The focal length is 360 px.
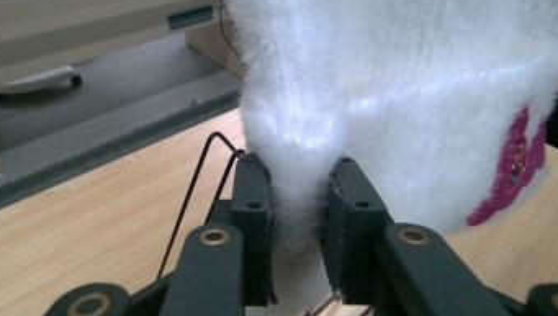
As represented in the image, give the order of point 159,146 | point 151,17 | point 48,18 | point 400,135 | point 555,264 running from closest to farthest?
point 400,135
point 555,264
point 159,146
point 48,18
point 151,17

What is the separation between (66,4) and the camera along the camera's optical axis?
1.146 metres

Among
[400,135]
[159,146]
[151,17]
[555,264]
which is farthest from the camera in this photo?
[151,17]

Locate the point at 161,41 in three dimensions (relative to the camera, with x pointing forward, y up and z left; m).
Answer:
(2.122, 0.707, 0.719)

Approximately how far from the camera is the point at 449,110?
119 millimetres

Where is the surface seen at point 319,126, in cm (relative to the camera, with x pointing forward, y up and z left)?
(9.2, 0.8, -1.0)

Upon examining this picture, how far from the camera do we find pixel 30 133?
1.421 meters

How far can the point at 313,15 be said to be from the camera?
86 mm

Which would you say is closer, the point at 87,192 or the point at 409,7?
the point at 409,7

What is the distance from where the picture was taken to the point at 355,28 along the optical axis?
9.2 centimetres

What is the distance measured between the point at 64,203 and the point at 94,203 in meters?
0.036

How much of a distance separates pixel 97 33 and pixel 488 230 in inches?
53.16

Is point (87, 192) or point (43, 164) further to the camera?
point (43, 164)

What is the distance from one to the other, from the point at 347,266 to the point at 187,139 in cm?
46.9

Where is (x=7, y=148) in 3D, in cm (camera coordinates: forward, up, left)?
(134.6, 3.9, 108.7)

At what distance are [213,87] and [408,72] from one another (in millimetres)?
1722

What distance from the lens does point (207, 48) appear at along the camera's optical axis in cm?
198.0

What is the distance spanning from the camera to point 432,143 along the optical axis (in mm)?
127

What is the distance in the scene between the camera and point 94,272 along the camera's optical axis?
0.351 m

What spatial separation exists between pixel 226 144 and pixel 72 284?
0.248 m

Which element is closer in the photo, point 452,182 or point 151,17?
point 452,182

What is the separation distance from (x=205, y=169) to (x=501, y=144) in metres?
0.380

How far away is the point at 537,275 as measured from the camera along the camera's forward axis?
383 mm
